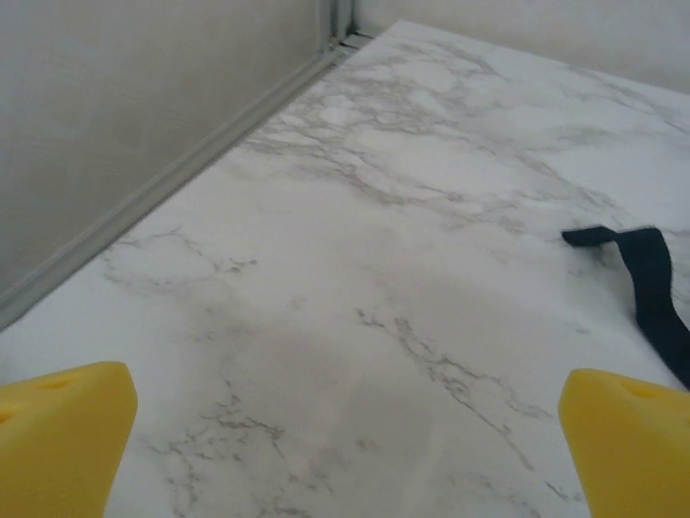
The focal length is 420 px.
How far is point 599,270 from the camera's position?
23.0 centimetres

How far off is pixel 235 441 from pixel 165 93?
0.838 ft

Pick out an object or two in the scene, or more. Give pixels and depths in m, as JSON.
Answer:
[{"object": "black strap", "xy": [648, 281], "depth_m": 0.205}]

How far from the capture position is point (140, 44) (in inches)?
10.94

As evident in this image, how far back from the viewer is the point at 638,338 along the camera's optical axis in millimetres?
203

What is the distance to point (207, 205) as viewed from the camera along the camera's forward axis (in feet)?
0.85

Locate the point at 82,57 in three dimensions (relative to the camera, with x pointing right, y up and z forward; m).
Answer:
(-0.156, 0.120, 0.249)

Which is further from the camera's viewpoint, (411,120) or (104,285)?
(411,120)

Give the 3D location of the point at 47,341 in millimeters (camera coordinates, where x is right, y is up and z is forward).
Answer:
(-142, -40, 201)

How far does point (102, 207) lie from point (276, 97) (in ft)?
0.54

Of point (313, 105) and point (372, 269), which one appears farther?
point (313, 105)

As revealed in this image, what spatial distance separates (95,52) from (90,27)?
0.01 metres

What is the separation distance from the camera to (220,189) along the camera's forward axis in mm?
269

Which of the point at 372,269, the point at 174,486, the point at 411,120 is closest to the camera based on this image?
the point at 174,486

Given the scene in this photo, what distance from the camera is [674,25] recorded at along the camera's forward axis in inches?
13.05

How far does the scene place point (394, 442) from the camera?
173 millimetres

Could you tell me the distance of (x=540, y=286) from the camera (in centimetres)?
22.3

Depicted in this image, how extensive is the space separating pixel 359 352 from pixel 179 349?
86 mm
